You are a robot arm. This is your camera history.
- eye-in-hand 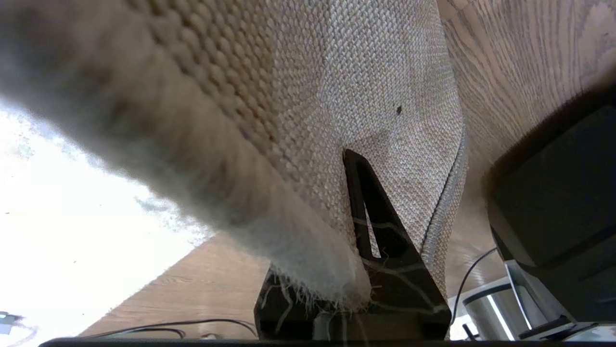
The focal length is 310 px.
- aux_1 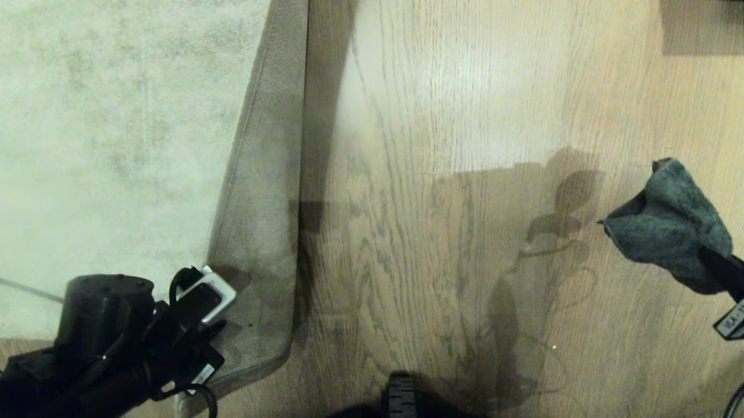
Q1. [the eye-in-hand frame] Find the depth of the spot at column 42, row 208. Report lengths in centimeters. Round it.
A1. 33 cm

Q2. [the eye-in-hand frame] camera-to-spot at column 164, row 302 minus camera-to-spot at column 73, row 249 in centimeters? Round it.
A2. 24 cm

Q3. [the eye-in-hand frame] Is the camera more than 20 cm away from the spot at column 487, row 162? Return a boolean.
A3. True

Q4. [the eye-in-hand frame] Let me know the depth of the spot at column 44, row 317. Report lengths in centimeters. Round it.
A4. 55 cm

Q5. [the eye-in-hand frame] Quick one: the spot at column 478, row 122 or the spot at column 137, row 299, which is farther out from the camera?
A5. The spot at column 137, row 299

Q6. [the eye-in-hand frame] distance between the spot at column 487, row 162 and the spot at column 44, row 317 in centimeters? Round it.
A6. 80 cm

